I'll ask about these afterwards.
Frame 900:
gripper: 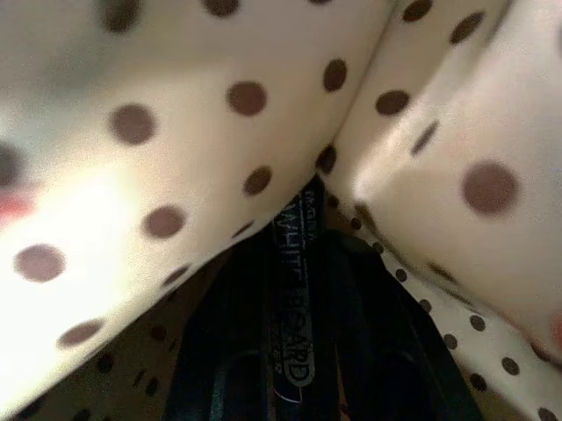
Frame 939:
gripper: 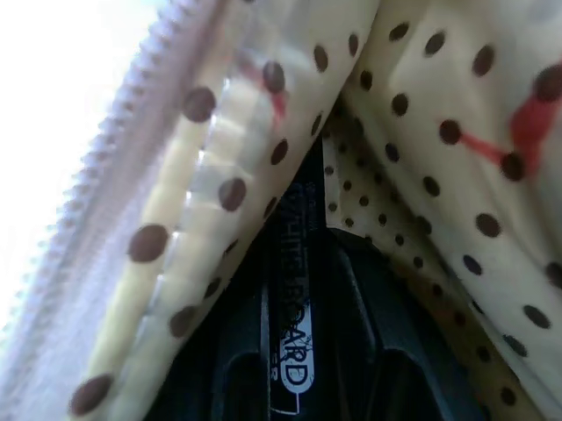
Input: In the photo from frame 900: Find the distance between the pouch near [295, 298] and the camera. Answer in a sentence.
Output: Seen from the camera, the pouch near [295, 298] lies at a depth of 0.09m.
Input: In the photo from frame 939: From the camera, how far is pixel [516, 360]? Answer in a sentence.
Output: Seen from the camera, pixel [516, 360] lies at a depth of 0.06m.
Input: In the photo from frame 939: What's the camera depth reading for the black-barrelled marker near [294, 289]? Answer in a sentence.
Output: The z-distance from the camera to the black-barrelled marker near [294, 289] is 0.08m.
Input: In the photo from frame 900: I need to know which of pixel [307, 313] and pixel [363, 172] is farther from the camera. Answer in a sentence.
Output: Comparing pixel [307, 313] with pixel [363, 172], the object at greater depth is pixel [307, 313].
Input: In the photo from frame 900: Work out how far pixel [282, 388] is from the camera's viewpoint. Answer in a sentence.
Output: The distance from the camera to pixel [282, 388] comes out to 0.09m.
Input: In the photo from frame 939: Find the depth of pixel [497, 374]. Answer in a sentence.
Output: In camera coordinates, pixel [497, 374] has a depth of 0.07m.
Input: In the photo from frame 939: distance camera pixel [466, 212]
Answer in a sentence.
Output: Measured from the camera, pixel [466, 212] is 0.06m away.
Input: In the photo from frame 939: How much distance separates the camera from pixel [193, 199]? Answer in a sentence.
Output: Pixel [193, 199] has a depth from the camera of 0.05m.
